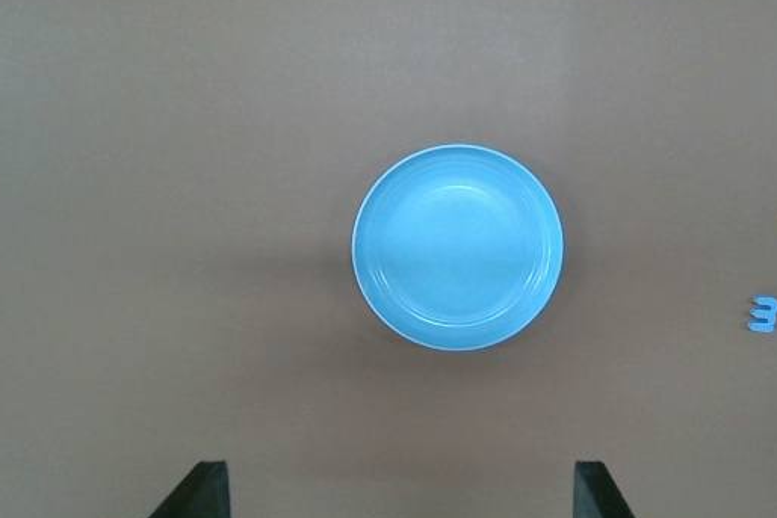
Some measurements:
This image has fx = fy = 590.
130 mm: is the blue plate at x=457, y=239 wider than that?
Yes.
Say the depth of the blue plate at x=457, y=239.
563 mm or so.
